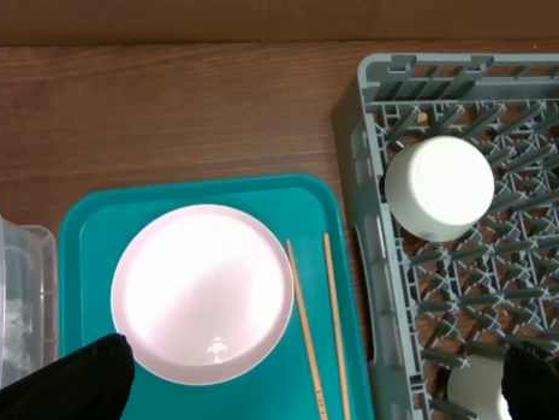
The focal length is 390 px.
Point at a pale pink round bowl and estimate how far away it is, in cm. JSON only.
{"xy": [202, 294], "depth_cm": 42.6}
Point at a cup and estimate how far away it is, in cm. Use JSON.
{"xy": [440, 179], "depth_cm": 40.2}
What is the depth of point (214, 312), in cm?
42.4
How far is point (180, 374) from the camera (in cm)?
39.9
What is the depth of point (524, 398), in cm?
8.6
